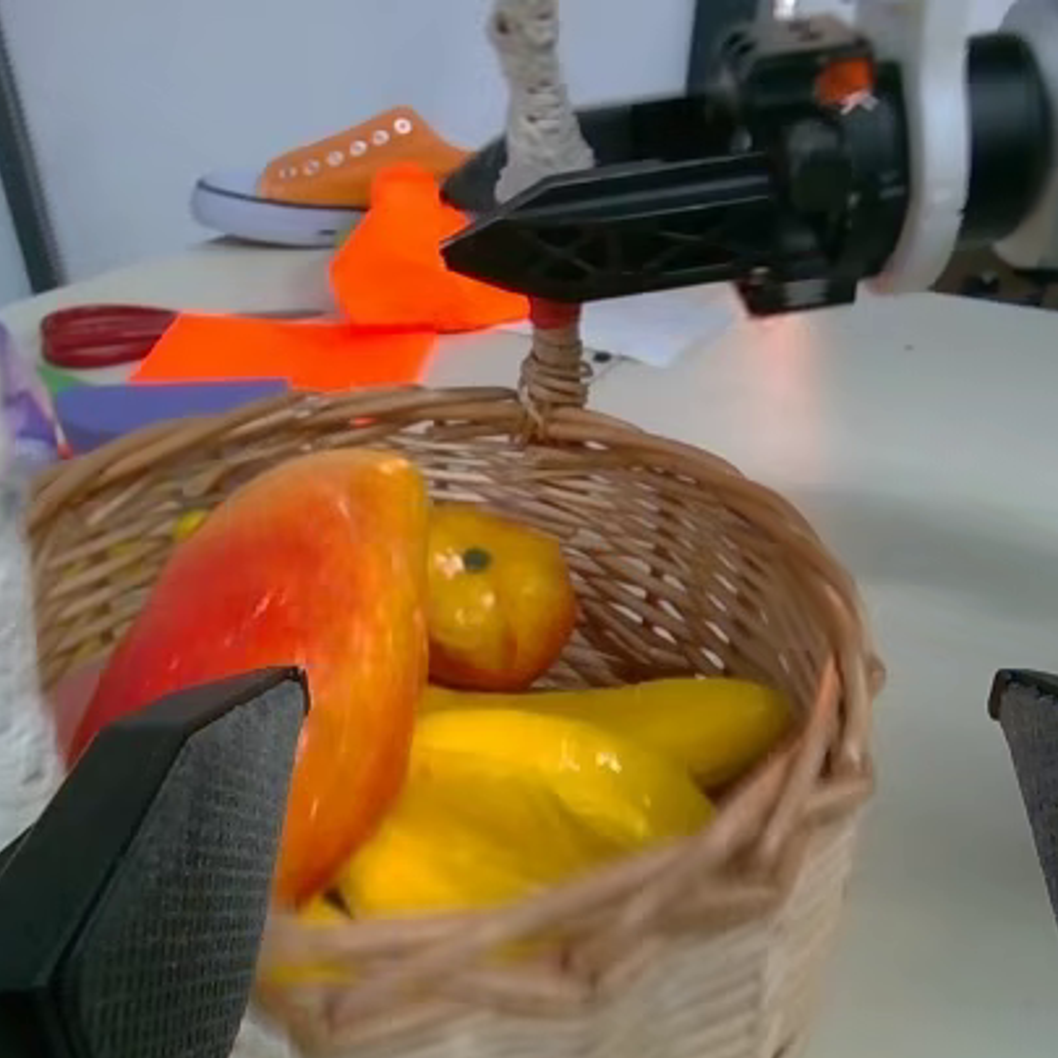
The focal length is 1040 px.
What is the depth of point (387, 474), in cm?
21.7
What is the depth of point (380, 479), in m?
0.21
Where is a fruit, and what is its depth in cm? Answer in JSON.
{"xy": [301, 573], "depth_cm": 18.7}
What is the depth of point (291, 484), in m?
0.21
